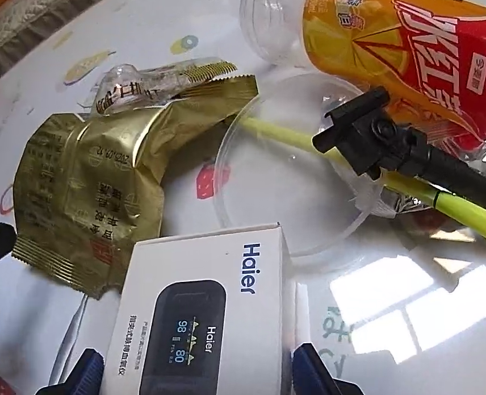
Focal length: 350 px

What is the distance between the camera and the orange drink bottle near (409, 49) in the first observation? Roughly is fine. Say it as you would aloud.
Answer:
One hundred thirty millimetres
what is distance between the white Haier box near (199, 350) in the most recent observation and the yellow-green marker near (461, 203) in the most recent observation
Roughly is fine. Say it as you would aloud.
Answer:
One hundred six millimetres
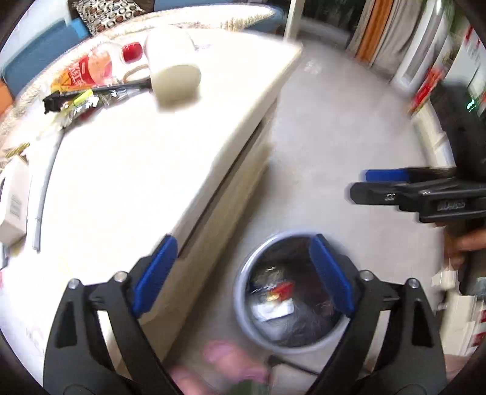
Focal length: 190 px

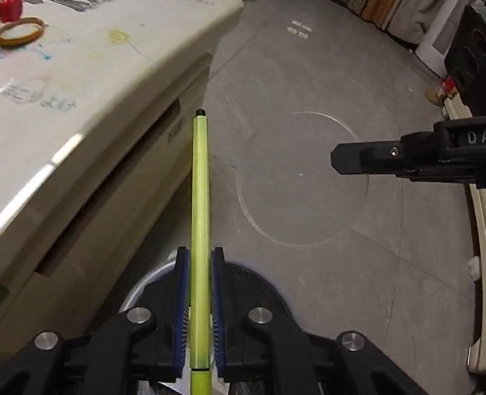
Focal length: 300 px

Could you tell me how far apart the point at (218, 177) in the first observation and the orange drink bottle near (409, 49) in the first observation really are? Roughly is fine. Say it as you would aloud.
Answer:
One hundred twenty-one millimetres
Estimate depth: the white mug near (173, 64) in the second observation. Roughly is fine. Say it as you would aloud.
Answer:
One hundred thirty-five millimetres
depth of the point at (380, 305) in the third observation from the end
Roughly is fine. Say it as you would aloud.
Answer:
One hundred thirty-seven millimetres
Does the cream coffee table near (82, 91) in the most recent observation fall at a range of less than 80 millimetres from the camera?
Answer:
No
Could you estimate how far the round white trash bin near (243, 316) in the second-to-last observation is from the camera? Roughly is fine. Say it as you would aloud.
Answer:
Two hundred forty-nine millimetres
